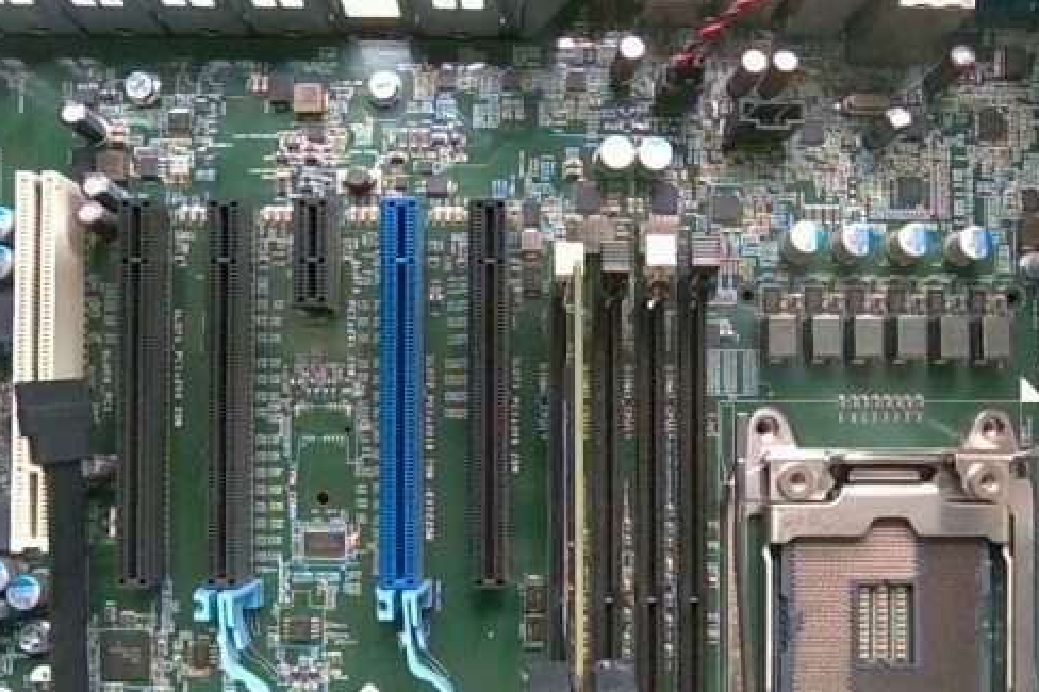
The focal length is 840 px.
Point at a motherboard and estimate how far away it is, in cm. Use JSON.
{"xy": [492, 365], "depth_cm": 19.9}
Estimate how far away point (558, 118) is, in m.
0.205
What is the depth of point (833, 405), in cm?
20.5
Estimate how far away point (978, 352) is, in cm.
20.1
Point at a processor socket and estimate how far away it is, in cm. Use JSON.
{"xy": [880, 567], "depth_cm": 20.1}
